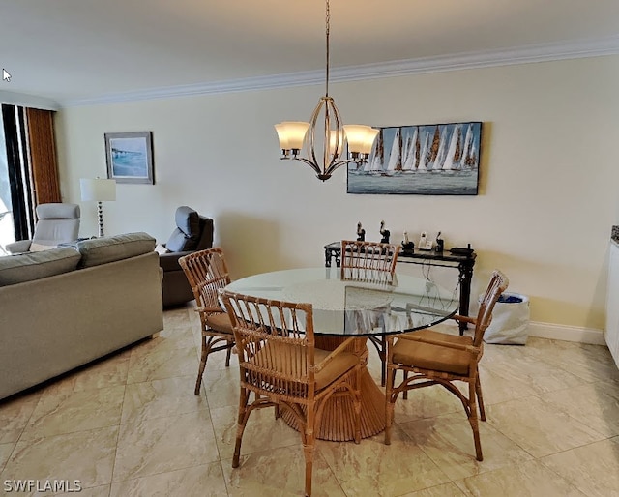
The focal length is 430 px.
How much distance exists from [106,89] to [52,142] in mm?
1553

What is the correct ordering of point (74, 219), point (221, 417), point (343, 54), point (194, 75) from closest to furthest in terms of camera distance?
point (221, 417), point (343, 54), point (194, 75), point (74, 219)

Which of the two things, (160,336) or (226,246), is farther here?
(226,246)

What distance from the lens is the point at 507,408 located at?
266 centimetres

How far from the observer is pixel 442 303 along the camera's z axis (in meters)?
2.44

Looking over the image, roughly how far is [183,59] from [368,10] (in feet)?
6.33

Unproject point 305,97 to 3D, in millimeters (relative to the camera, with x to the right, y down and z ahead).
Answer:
(-46, -1600, 4543)

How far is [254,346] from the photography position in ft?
6.69

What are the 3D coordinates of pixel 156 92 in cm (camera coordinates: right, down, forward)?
(-187, -191, 525)

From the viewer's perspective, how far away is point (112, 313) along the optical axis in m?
3.29

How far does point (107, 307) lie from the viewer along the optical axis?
3.25m

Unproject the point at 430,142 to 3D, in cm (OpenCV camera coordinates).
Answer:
(113, -98, 399)

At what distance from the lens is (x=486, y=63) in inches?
147

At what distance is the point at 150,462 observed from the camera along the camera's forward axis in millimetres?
2152

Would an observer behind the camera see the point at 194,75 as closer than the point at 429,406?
No

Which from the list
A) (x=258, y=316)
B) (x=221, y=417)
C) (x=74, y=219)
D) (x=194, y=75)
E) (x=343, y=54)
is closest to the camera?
(x=258, y=316)

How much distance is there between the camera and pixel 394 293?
2629 millimetres

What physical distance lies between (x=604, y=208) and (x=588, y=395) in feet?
5.24

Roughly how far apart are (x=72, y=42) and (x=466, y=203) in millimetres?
3592

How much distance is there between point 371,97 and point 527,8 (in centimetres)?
170

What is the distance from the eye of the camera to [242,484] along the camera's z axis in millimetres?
1999

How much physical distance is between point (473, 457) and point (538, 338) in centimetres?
204

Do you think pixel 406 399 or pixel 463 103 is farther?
pixel 463 103
